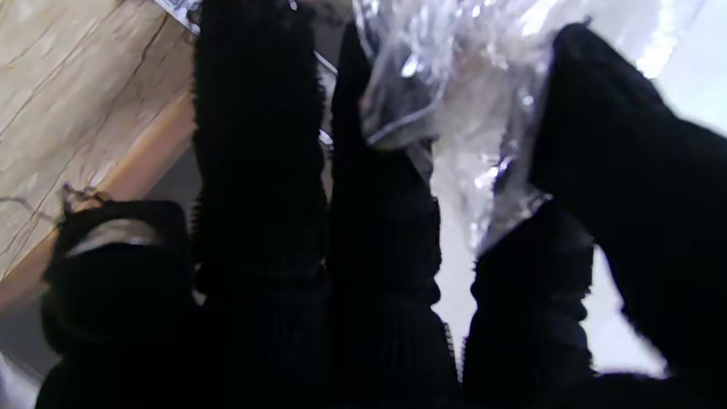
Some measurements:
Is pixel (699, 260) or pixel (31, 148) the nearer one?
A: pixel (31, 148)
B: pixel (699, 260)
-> B: pixel (699, 260)
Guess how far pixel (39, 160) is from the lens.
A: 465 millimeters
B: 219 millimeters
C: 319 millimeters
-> C: 319 millimeters
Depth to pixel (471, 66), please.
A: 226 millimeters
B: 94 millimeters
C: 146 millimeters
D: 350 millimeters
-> B: 94 millimeters
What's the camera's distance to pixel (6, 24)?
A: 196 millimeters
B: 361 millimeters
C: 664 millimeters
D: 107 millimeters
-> A: 196 millimeters
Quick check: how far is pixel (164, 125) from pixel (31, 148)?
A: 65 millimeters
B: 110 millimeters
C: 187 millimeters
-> C: 187 millimeters
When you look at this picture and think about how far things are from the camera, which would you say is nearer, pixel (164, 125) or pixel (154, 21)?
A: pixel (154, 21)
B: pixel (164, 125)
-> A: pixel (154, 21)
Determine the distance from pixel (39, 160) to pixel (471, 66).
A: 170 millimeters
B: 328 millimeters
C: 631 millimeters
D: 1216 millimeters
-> B: 328 millimeters
